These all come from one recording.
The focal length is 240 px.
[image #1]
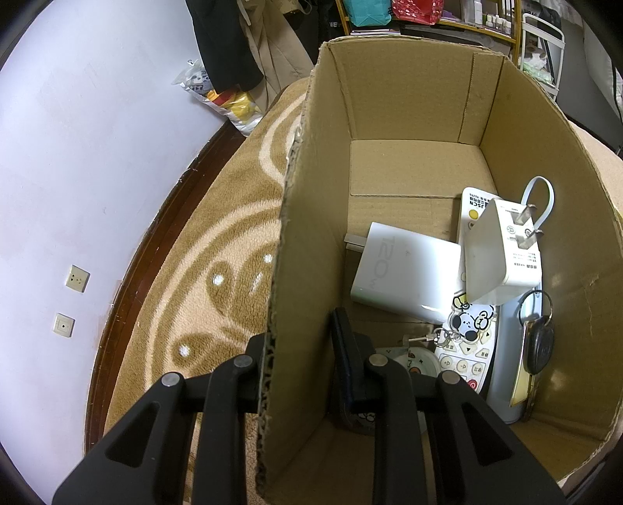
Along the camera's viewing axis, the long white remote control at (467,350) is 11.1 centimetres out.
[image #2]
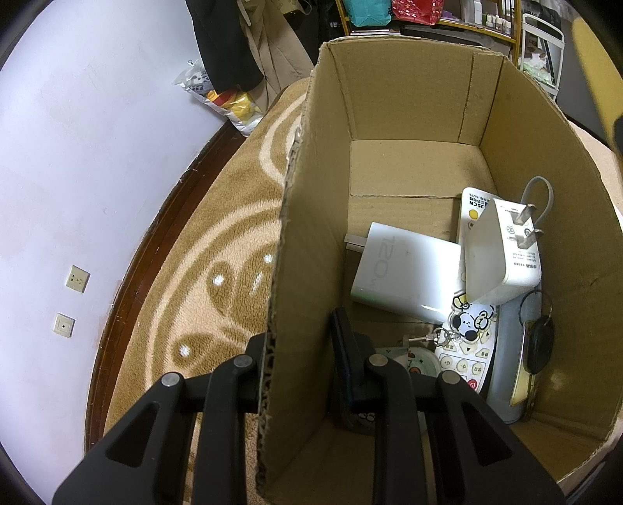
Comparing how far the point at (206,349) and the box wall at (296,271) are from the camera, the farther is the point at (206,349).
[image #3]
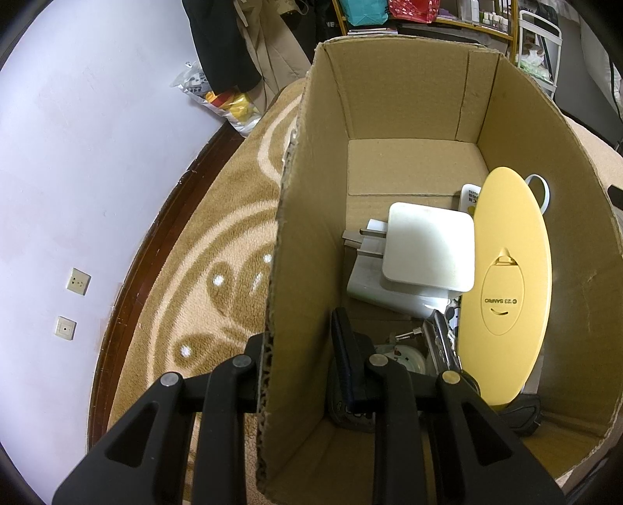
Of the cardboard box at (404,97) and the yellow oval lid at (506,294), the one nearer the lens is the yellow oval lid.
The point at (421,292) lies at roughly 12.0 centimetres from the camera.
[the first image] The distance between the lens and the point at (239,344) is 18.1 centimetres.
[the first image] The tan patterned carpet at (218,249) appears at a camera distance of 23.0 centimetres.
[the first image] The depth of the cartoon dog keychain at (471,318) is 11.6 centimetres.
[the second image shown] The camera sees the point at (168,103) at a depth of 70.1 centimetres.
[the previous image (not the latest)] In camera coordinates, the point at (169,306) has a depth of 21.8 centimetres.
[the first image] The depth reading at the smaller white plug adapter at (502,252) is 7.9 centimetres.
